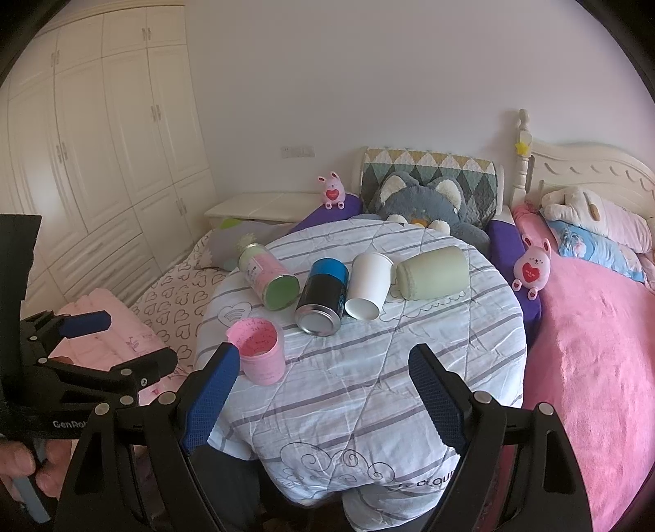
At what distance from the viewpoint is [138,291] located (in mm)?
1579

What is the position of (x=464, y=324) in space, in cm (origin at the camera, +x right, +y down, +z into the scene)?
(21.3, 6.6, 33.2)

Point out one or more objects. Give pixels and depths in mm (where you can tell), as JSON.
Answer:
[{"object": "pale green jar", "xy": [434, 272], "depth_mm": 357}, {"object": "quilt-covered worktop", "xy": [368, 393], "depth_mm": 276}, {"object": "black can", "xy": [321, 295], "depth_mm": 343}, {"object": "upright pink cup", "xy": [258, 349]}]

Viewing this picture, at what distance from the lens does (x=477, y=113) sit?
85.6 centimetres

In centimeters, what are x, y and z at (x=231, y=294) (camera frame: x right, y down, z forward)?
(-17.2, 2.7, 45.5)

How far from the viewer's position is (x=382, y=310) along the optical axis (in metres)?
0.384

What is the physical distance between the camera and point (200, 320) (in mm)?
1051

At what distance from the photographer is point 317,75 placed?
110.9cm

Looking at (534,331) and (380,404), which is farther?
(534,331)

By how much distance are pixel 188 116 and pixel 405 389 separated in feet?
7.687

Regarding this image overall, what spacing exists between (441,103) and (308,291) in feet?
3.998

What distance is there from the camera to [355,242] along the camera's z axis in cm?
55.9

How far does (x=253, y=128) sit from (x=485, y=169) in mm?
1507

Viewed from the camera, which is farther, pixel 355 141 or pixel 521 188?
pixel 355 141

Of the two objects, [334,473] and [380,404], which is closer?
[334,473]

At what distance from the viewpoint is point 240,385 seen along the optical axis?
0.302 meters

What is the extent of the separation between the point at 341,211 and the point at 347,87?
76.6cm

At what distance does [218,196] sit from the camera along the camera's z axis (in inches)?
82.81
